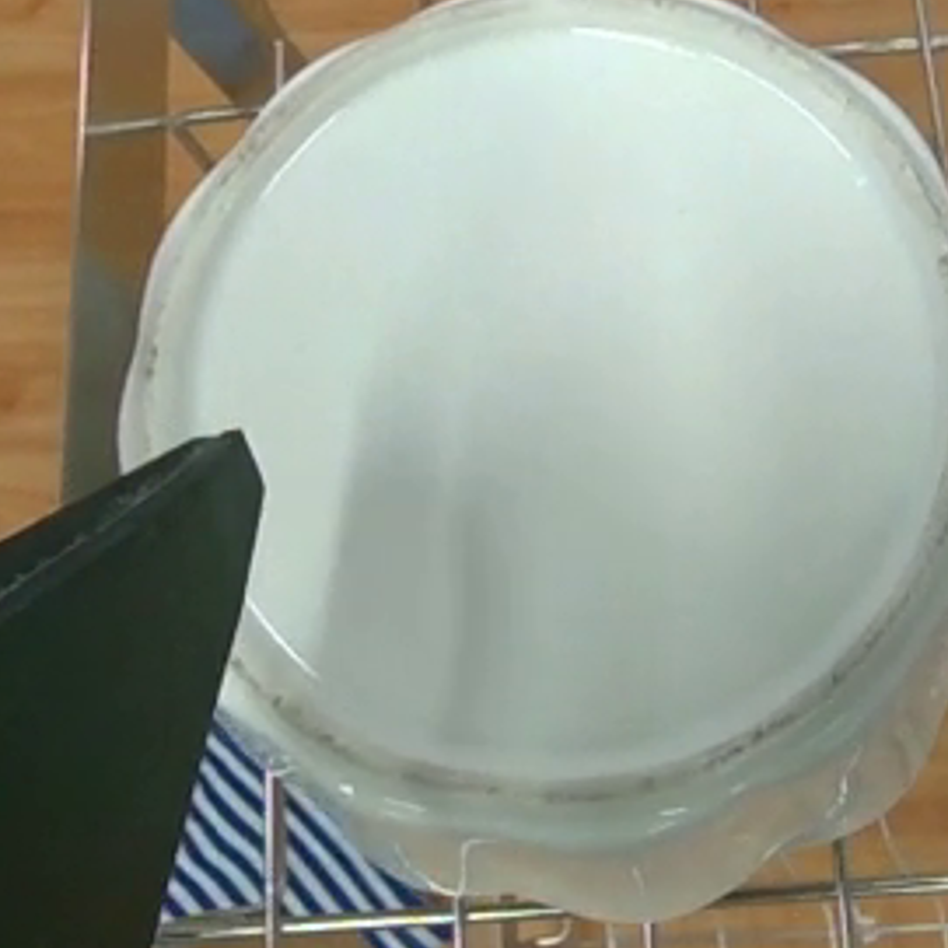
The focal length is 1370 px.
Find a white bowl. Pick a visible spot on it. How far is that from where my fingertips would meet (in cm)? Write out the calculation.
Where the fingertips would meet: pixel (623, 491), depth ≈ 14.9 cm
White bowl: pixel (592, 418), depth ≈ 17.6 cm
Forward = object depth - fingertip depth = 17.6 - 14.9 = 2.7 cm
Right of the fingertips ≈ -0.4 cm
Down from the fingertips ≈ -0.6 cm
Straight-line distance = sqrt(forward^2 + right^2 + down^2) = sqrt(2.7^2 + (-0.4)^2 + (-0.6)^2) = 2.8 cm
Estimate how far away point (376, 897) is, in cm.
50.9
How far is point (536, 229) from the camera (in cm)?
18.4
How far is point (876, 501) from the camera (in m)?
0.170
